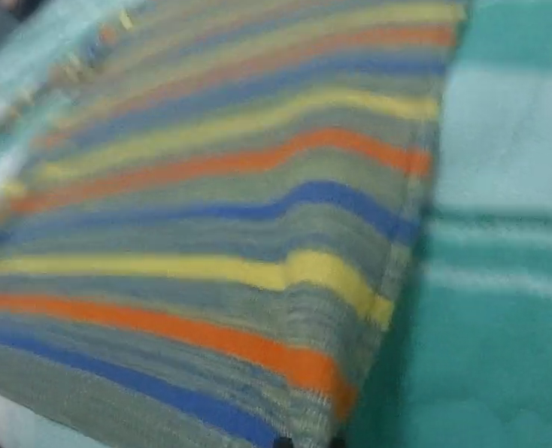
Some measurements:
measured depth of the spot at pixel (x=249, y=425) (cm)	13
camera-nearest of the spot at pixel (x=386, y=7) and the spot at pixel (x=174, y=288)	spot at pixel (x=174, y=288)
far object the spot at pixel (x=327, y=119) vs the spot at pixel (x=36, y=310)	spot at pixel (x=36, y=310)
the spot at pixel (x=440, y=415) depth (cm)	11
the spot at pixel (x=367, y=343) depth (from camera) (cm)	13
